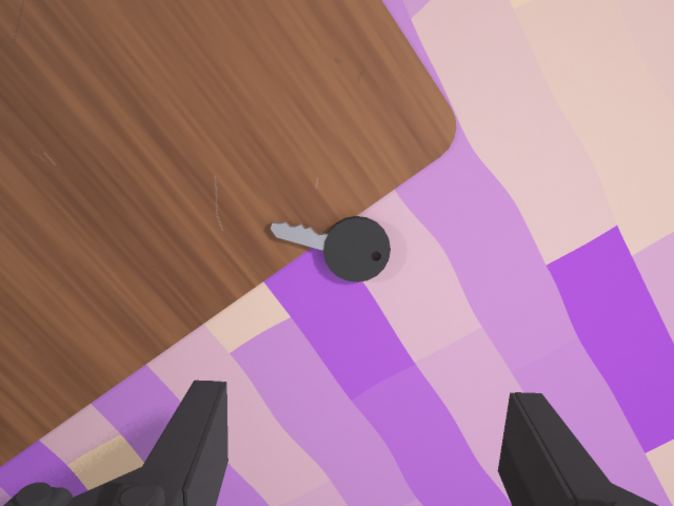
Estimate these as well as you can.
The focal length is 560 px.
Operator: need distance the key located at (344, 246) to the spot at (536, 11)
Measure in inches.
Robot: 4.2 in
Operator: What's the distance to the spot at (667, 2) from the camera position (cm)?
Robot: 19.4 cm
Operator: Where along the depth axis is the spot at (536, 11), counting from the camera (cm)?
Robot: 19.5 cm
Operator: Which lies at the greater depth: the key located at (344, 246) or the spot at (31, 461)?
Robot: the spot at (31, 461)
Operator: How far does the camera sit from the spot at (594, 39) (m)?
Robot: 0.198 m
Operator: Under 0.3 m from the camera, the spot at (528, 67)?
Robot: yes
